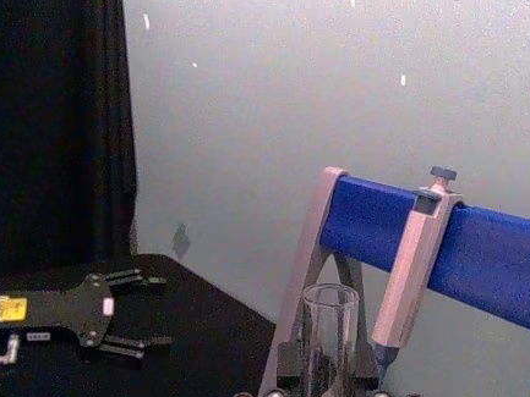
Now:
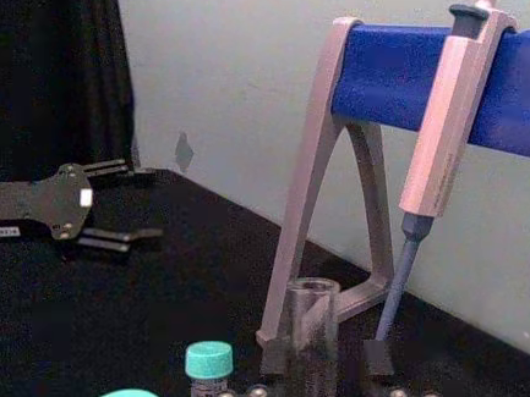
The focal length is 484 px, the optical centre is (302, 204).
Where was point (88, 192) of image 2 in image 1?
[110, 301]
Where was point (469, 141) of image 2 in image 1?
[428, 286]
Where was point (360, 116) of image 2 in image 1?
[344, 252]
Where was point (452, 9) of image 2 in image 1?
[414, 192]
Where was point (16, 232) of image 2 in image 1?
[47, 337]
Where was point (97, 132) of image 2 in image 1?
[100, 215]
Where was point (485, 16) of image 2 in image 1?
[438, 198]
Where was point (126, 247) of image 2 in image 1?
[141, 354]
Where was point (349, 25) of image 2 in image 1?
[337, 174]
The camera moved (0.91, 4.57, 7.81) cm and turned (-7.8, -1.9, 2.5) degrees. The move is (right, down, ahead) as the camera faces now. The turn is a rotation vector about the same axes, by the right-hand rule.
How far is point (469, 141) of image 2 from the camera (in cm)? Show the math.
Match in image 1: (428, 286)
Lens distortion: small
Without the rotation = (428, 286) rotated by (7.8, 1.9, -2.5) degrees = (446, 214)
Disparity in y = 214 − 141 = 73 px
Pixels from centre = 214 − 204 = 10 px
Depth = (focal length × move down − pixels from centre × move ahead) ÷ disparity = (484 × 4.57 − 10 × 7.81) ÷ 73 = (2211.88 − 78.1) ÷ 73 = 2133.78 ÷ 73 = 29.2 cm
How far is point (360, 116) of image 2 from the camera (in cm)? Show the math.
Match in image 1: (344, 252)
Lens distortion: small
Without the rotation = (344, 252) rotated by (7.8, 1.9, -2.5) degrees = (361, 184)
Disparity in y = 184 − 116 = 68 px
Pixels from centre = 184 − 204 = -20 px
Depth = (focal length × move down − pixels from centre × move ahead) ÷ disparity = (484 × 4.57 − (-20) × 7.81) ÷ 68 = (2211.88 − (-156.2)) ÷ 68 = 2368.08 ÷ 68 = 34.8 cm
